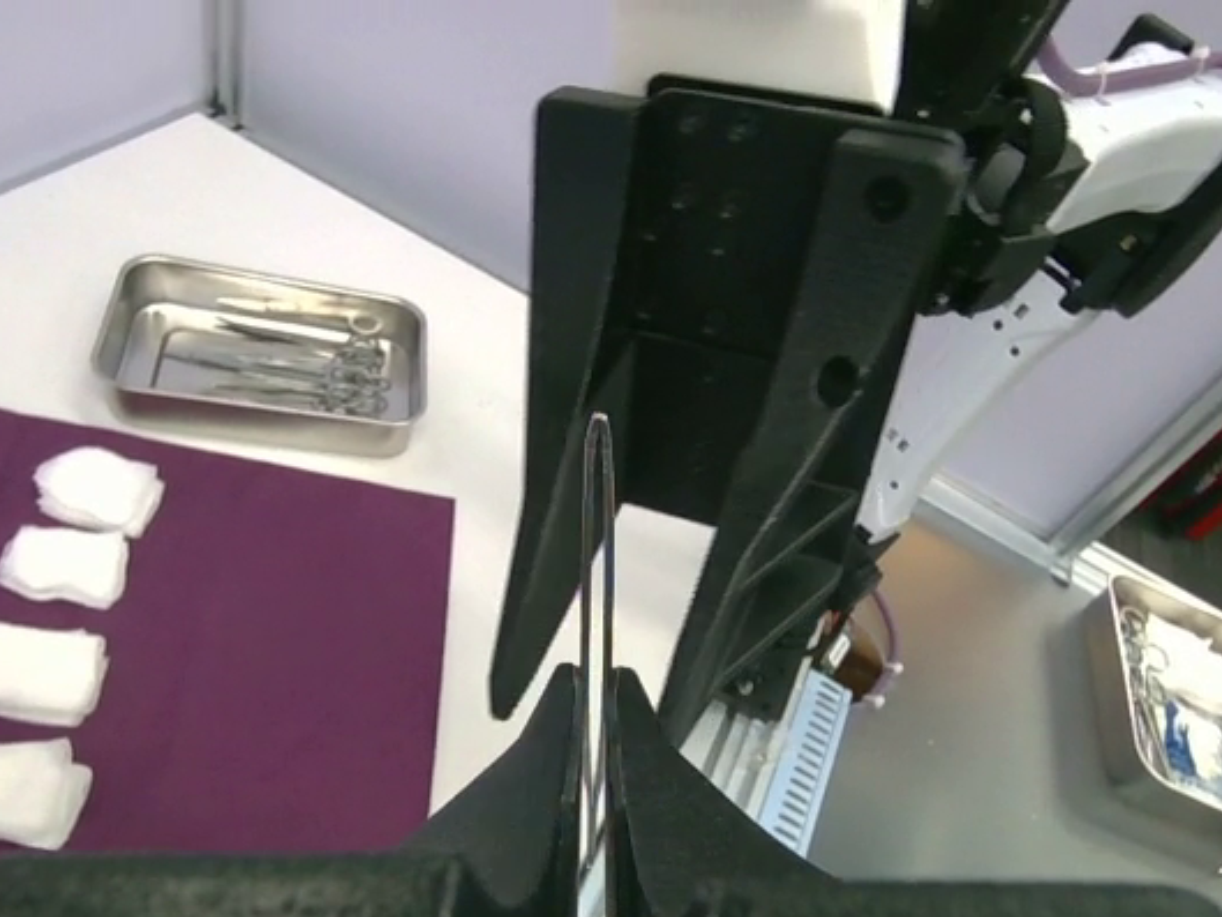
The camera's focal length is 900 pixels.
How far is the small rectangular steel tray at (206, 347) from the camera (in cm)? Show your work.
Real span ≈ 24.3 cm
Opposite edges: (103, 329), (423, 387)
Span in pixels = √((423 - 103)² + (387 - 329)²) = 325 px
Depth = focal length × real span / span in pixels = 900 × 24.3 / 325 = 67.3 cm
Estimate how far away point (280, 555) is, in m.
0.633
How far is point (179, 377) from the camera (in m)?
0.703
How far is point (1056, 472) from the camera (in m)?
0.875
